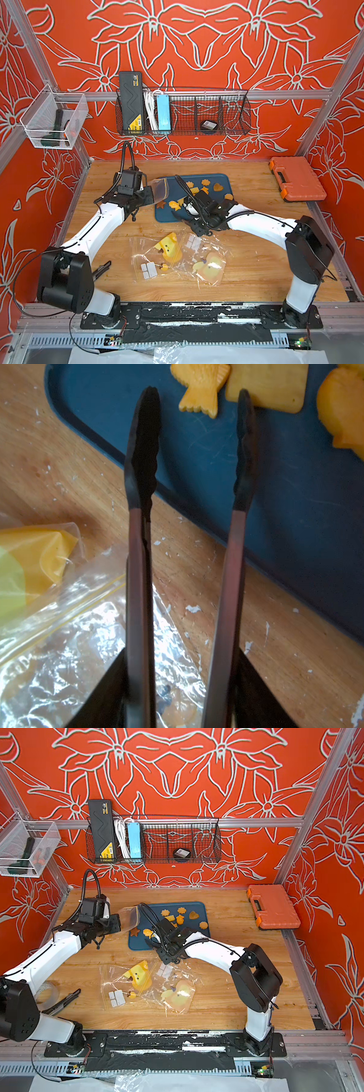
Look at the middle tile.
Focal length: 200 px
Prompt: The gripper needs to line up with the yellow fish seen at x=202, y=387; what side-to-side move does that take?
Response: The arm's lateral step to align the jaws with the yellow fish seen at x=202, y=387 is 1.3 cm right.

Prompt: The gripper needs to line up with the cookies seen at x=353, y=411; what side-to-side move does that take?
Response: The arm's lateral step to align the jaws with the cookies seen at x=353, y=411 is 11.8 cm right.

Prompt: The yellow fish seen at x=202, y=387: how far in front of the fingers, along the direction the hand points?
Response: Only counting the approach direction, the yellow fish seen at x=202, y=387 is forward of the fingertip plane by 11.4 cm.

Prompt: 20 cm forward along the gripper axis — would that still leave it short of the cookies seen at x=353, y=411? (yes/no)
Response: no

